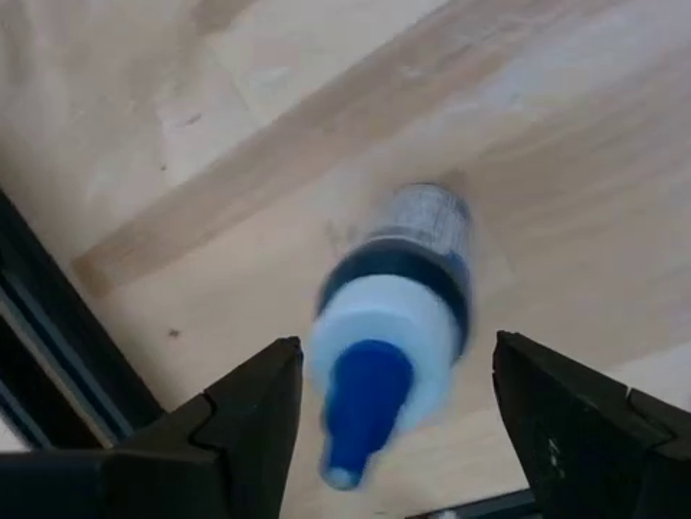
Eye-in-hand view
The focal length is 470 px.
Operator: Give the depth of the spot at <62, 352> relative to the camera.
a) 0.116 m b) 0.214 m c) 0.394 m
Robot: b) 0.214 m
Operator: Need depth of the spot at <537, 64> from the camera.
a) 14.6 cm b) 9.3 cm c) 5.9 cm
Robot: a) 14.6 cm
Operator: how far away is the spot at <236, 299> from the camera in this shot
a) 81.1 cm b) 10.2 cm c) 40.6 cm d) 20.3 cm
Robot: d) 20.3 cm
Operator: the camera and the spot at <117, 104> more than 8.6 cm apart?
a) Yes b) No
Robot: a) Yes
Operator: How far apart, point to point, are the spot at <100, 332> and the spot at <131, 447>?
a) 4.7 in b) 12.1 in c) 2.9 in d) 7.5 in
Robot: d) 7.5 in
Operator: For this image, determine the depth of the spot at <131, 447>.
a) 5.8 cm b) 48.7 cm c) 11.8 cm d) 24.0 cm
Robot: a) 5.8 cm
